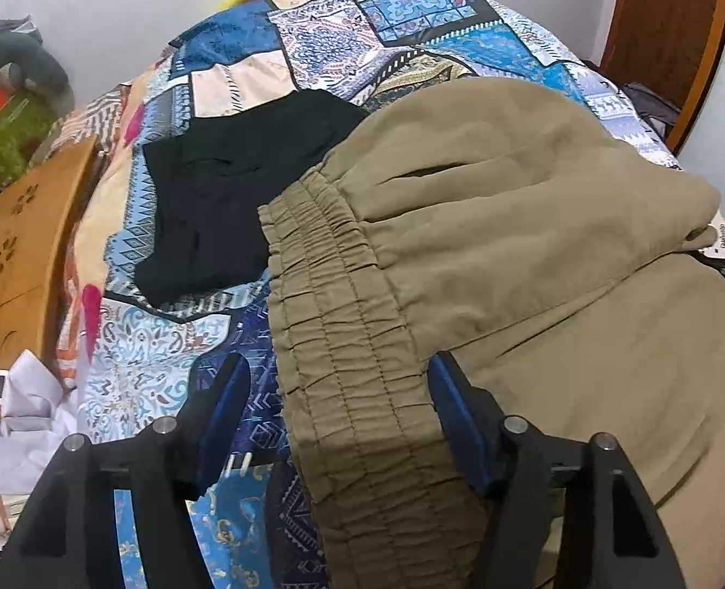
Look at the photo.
Q: Camera-to-point (468, 413) range?
A: About 0.080 metres.
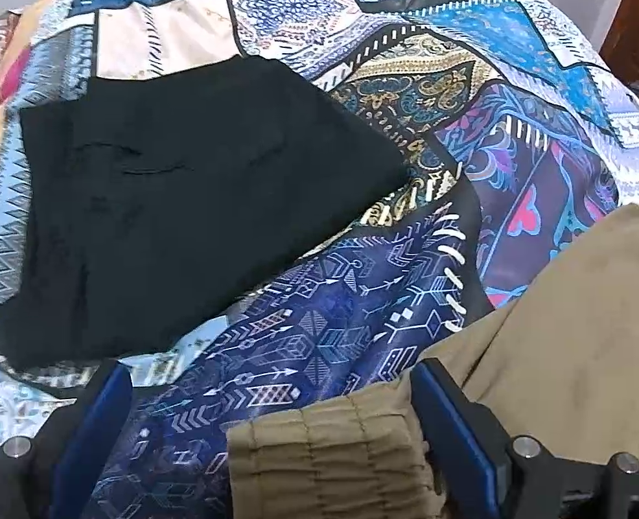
Q: Camera-to-point (317, 129) range?
A: About 0.268 metres.
